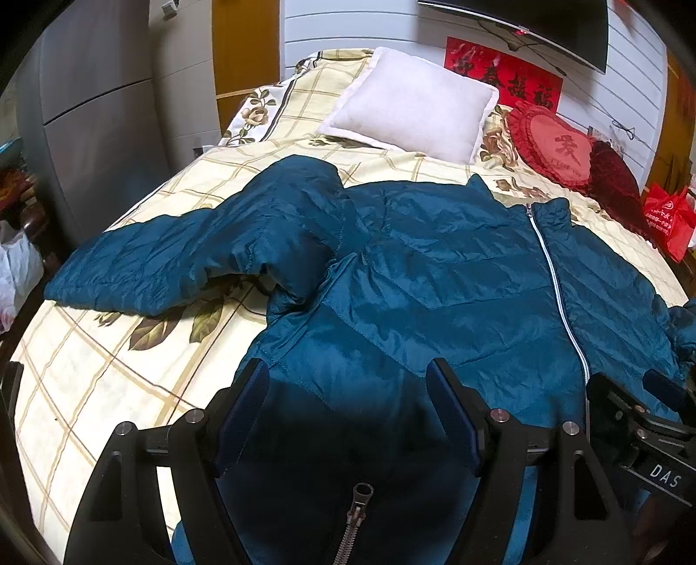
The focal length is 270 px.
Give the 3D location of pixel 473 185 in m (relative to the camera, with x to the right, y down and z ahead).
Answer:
(0.194, -0.165, 0.360)

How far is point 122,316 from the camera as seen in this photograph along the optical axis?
8.15 inches

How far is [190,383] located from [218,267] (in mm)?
91

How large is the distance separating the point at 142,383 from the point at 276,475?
138 mm

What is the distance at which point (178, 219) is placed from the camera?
28.6cm

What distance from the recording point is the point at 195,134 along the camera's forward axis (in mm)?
1062

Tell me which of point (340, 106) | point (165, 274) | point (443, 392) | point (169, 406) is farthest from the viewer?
point (340, 106)

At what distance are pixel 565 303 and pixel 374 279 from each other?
21.8 cm

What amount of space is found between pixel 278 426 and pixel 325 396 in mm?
34

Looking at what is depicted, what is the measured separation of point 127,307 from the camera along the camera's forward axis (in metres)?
0.202

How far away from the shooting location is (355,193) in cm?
32.1

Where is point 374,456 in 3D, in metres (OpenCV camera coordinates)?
(0.015, 0.092, 0.130)

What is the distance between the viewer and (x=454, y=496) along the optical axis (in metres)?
0.109

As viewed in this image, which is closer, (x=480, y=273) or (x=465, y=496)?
(x=465, y=496)

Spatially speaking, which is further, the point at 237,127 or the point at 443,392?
the point at 237,127

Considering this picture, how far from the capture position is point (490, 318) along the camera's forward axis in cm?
20.1

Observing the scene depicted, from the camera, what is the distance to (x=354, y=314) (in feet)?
0.627
